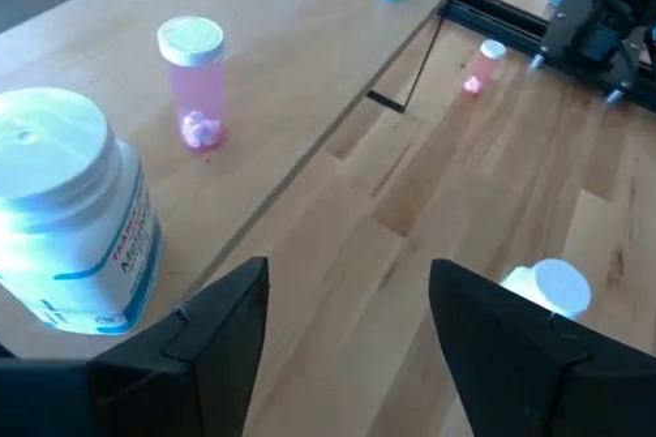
The white bottle located at (38, 170) stays put; if you carried the pink bottle located at (192, 45) there, would you move it right or left across the image?
A. left
B. right
Answer: A
Benchmarked against the pink bottle located at (192, 45), is the white bottle located at (38, 170) farther or closer from the viewer's standpoint?
A. farther
B. closer
Answer: B
Can you tell me whether the gripper should move up or down in the image to get away from the white bottle located at (38, 170)?
A. up
B. down
Answer: B
To get to the pink bottle located at (192, 45), what vertical direction in the photo does the white bottle located at (38, 170) need to move in?
A. up
B. down
Answer: A
